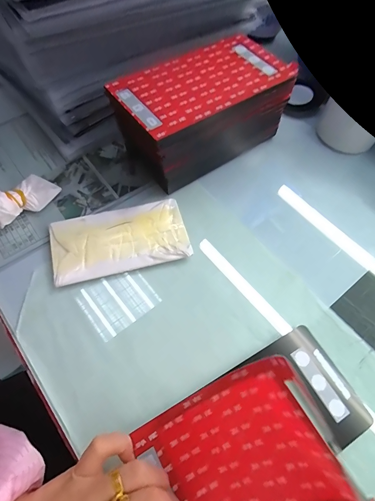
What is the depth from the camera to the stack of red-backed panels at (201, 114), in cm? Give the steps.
Opposite edges: (129, 147), (296, 63)
Physical size across the line of sight ≈ 23.9 cm
Size in pixels = √((296 - 129)² + (147 - 63)²) = 187 px
Focal length ≈ 300 px
Distance from the camera = focal length × physical size / size in pixels = 300 × 23.9 / 187 = 38.3 cm
